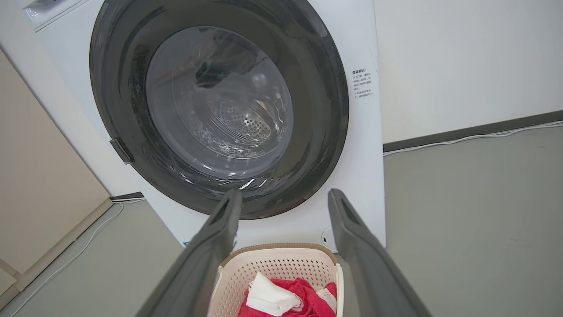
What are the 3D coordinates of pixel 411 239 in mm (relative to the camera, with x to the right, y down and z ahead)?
(358, 221, 590)

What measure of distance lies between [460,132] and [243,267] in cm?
96.5

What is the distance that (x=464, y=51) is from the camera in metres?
0.70

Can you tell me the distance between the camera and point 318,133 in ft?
1.24

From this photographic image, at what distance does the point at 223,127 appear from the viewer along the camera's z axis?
477 mm

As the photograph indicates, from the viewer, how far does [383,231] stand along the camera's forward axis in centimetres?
52.9

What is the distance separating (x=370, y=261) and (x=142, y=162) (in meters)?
0.53

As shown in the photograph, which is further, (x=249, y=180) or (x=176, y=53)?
(x=249, y=180)

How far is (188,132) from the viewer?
0.48m

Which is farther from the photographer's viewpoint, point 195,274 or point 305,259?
point 305,259

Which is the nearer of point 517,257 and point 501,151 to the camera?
point 517,257

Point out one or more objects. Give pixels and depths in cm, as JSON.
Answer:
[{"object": "basket", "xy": [277, 267], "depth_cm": 53.9}]

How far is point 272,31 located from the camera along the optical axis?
31.3 centimetres

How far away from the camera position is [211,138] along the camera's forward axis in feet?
1.61

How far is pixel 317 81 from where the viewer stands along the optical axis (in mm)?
334

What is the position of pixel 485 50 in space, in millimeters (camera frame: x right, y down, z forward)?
(691, -369, 694)

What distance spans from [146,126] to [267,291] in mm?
443

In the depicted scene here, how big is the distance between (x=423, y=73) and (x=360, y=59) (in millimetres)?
583
